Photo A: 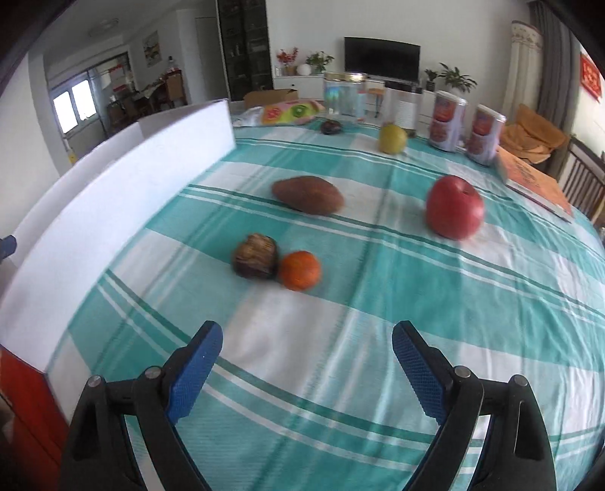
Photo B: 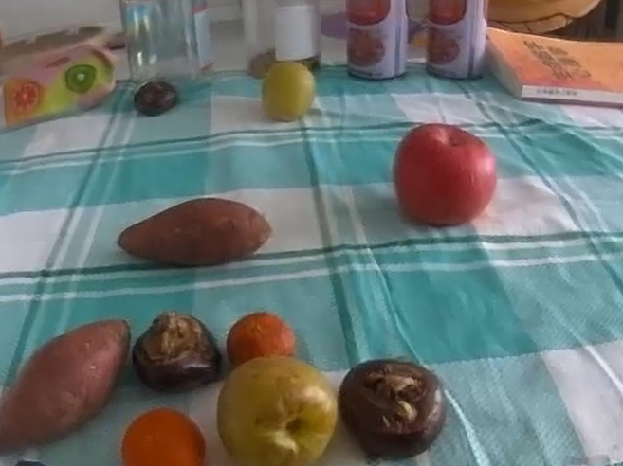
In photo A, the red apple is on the right.
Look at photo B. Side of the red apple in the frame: right.
